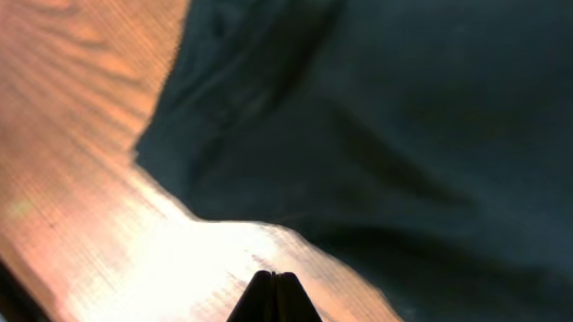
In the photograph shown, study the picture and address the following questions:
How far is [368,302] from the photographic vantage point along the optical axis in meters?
0.20

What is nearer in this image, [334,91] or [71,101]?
[334,91]

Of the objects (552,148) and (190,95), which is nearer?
(552,148)

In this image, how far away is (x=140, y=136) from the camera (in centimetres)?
22.2

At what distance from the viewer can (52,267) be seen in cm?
26.7

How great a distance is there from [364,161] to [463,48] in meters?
0.07

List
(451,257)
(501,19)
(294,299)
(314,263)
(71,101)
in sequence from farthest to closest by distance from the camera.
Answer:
(71,101), (314,263), (451,257), (501,19), (294,299)

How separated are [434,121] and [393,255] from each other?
75 mm

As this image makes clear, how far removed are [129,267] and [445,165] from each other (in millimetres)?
215

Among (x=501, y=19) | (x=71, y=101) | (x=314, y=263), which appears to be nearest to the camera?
(x=501, y=19)

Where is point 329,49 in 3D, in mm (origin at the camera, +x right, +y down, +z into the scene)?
(22, -57, 181)

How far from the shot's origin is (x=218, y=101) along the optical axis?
20.1 cm

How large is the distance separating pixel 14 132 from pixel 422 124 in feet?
0.91

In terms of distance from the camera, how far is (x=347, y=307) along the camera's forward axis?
20.9cm

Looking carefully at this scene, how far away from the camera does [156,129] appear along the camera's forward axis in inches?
8.56

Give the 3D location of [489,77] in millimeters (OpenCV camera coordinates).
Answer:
(94, -38, 165)

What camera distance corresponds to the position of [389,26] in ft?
0.56

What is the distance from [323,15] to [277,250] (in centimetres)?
13.4

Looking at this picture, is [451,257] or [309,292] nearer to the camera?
[451,257]

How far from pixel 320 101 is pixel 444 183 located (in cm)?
7.5

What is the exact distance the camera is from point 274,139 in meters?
0.20

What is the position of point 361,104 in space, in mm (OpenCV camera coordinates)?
(38, -29, 182)

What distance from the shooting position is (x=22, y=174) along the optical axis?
10.07 inches
